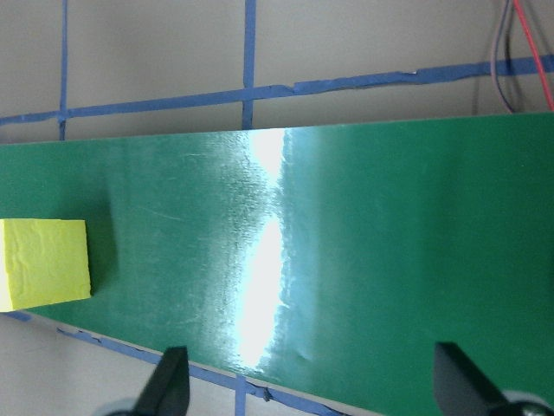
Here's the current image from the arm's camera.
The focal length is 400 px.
the point at (x=499, y=393) depth from viewpoint: 11 centimeters
the block at (x=44, y=275) depth from viewpoint: 29 centimeters
the point at (x=527, y=164) depth from viewpoint: 18 centimeters
the point at (x=79, y=89) depth from viewpoint: 43 centimeters
the point at (x=61, y=135) depth from viewpoint: 44 centimeters
the point at (x=536, y=360) depth from viewpoint: 18 centimeters
the point at (x=228, y=140) distance to camera: 25 centimeters
